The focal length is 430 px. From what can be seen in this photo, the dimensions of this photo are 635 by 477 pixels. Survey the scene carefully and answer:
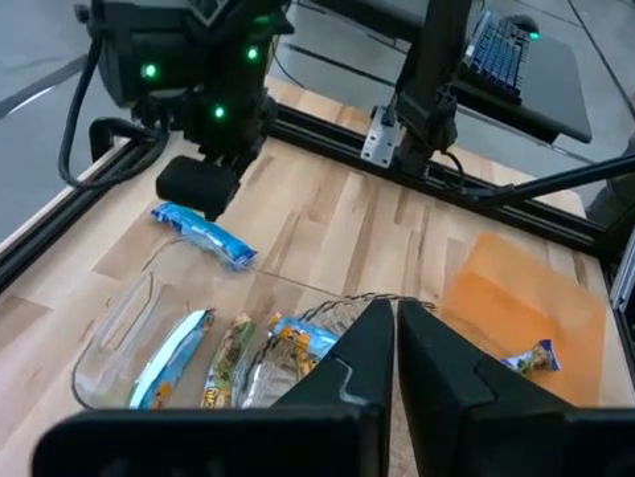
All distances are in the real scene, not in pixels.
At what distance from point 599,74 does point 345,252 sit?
387.7 centimetres

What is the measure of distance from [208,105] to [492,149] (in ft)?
7.075

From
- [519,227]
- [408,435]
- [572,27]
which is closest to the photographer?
[408,435]

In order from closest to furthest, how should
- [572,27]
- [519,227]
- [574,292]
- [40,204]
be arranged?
[574,292], [519,227], [40,204], [572,27]

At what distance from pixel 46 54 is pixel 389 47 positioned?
2.033m

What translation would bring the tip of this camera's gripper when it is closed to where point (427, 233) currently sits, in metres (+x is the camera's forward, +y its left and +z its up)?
(0.523, -0.146, 0.027)

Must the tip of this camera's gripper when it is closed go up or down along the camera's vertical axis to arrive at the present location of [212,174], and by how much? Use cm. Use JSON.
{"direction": "up", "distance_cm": 7.6}

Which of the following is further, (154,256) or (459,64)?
(459,64)

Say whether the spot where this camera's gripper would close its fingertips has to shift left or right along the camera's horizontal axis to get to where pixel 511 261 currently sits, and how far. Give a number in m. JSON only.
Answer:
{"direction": "right", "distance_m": 0.249}

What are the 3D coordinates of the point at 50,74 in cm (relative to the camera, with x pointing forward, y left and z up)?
(203.7, 119.7, 73.7)

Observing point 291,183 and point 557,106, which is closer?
point 291,183

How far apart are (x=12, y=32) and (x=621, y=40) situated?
15.556 feet

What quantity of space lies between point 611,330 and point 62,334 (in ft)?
2.235

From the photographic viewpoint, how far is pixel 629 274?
1.998 feet

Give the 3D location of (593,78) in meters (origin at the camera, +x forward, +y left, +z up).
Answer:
(3.257, -2.222, 1.288)

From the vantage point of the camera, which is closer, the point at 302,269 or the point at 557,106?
the point at 302,269

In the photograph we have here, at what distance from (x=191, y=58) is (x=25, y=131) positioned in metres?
1.798

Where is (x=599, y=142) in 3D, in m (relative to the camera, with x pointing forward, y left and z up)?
(2.531, -1.771, 0.603)

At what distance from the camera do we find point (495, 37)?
1.004m

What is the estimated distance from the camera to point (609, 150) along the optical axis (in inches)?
98.14

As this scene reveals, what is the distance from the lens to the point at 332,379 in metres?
0.065

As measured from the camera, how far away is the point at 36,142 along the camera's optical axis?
5.702ft

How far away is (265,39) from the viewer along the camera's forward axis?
33.1 cm

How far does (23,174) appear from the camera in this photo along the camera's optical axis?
1619mm

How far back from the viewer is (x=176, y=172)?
1.241 ft

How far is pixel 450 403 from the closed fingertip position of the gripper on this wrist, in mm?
47

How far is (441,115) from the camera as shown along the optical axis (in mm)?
604
